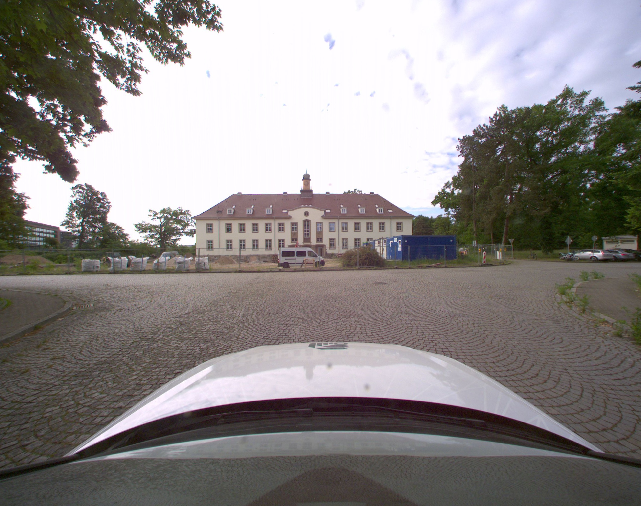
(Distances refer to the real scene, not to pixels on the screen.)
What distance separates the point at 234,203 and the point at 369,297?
57793 millimetres

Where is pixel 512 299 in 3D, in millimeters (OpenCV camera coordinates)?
(5926, 1497, 7588)

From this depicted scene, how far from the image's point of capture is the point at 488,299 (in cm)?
735

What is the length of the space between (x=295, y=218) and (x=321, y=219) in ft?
19.3

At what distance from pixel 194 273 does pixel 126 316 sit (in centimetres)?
1447

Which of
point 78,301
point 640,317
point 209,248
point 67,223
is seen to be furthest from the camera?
point 67,223

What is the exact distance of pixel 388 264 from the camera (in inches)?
934

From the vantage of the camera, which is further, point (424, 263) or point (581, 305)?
point (424, 263)

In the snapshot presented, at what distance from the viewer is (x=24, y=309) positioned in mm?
6854

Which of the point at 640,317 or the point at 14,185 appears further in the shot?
the point at 14,185

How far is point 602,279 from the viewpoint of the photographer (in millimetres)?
11748

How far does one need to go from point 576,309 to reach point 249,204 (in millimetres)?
59377

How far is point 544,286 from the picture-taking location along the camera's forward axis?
34.0 feet

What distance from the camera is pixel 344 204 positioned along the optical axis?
60.1 metres

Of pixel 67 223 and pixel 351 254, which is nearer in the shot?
pixel 351 254

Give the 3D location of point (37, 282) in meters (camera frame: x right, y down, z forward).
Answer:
(-17.25, 1.83, 14.41)

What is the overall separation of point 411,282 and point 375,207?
49.9 meters

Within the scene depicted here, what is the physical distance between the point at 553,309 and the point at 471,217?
46987 mm

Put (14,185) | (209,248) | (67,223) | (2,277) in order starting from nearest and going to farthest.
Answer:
(14,185)
(2,277)
(209,248)
(67,223)

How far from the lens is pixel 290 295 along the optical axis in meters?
8.42

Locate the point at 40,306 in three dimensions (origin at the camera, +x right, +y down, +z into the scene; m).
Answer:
(-8.53, 1.64, 7.20)

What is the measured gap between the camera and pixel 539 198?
36.9m

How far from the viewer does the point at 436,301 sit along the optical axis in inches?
281
